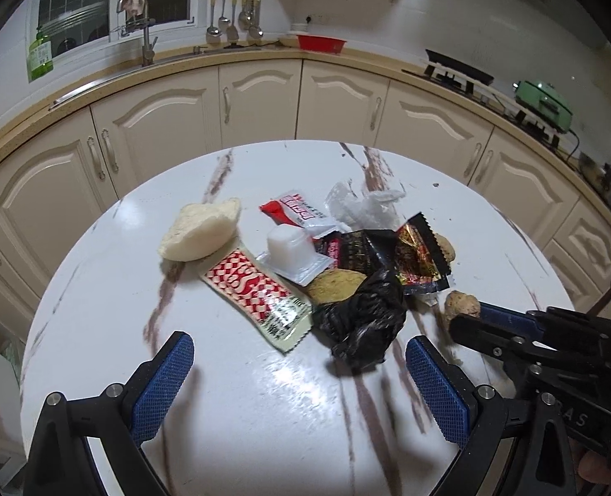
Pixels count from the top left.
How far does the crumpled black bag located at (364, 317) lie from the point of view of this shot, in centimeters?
13.3 centimeters
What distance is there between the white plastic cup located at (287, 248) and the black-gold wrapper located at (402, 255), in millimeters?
79 millimeters
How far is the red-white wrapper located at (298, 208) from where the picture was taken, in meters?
0.228 meters
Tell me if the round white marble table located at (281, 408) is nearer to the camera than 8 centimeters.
nope
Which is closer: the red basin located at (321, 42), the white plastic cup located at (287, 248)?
the white plastic cup
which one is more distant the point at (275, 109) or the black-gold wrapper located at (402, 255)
the point at (275, 109)
